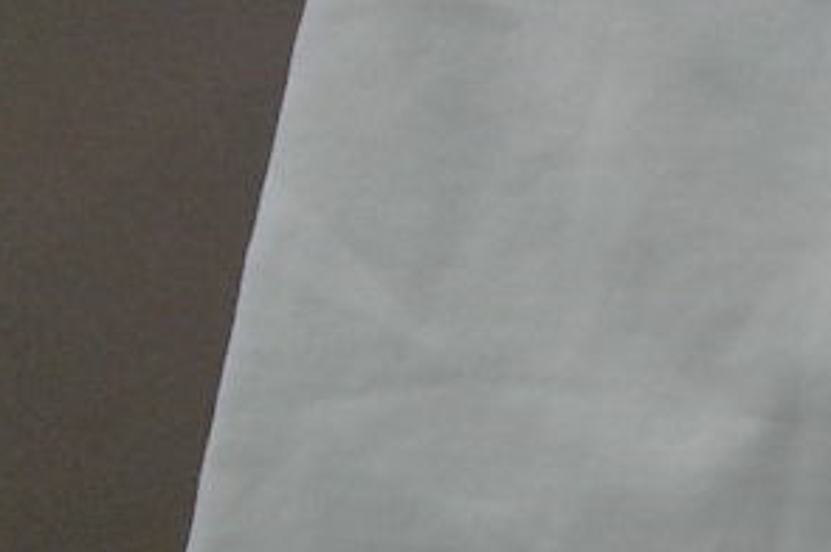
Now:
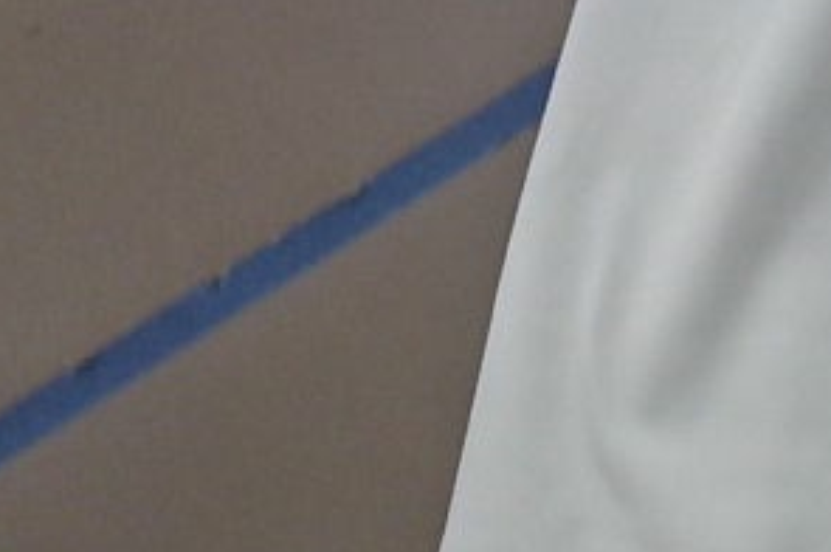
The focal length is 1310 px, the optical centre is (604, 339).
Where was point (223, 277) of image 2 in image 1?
out of view
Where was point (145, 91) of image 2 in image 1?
out of view
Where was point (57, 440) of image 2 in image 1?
out of view
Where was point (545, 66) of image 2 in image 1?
out of view
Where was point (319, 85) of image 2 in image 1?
out of view
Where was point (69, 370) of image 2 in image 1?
out of view
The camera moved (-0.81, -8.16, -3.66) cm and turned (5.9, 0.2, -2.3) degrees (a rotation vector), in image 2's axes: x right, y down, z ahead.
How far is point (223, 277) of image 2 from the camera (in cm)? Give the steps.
Match in image 1: out of view, so can't triangulate
Depth by eye ≈ 26.6 cm
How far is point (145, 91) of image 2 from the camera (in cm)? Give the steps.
Match in image 1: out of view, so can't triangulate
Depth by eye ≈ 28.3 cm
